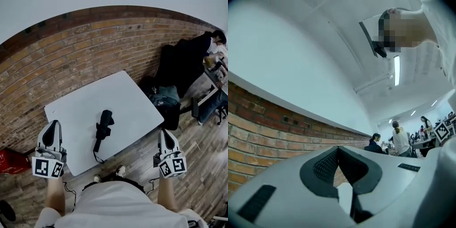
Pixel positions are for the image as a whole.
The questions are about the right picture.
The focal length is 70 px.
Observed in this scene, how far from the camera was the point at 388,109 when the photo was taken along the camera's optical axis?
2725 mm

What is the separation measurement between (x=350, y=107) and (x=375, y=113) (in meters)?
2.348

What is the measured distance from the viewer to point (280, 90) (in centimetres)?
26.5

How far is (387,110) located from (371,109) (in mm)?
729

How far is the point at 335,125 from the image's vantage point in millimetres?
710

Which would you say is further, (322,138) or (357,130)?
(357,130)

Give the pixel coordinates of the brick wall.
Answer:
(247,129)

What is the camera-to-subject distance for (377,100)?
296.4 cm

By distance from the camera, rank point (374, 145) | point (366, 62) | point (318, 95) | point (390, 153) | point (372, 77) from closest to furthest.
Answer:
1. point (318, 95)
2. point (374, 145)
3. point (390, 153)
4. point (366, 62)
5. point (372, 77)

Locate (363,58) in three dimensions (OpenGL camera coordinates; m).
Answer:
(0.625, 1.543, -1.519)

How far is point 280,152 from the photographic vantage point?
0.271m

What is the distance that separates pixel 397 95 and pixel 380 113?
3.890ft

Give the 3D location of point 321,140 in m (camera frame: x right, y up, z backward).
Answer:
(-0.182, -0.248, -0.573)

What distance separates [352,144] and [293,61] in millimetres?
1267

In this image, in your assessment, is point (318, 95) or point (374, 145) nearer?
point (318, 95)

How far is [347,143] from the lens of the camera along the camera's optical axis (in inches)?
37.02

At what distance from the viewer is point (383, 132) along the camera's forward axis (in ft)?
15.490

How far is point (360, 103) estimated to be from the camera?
205.6 cm
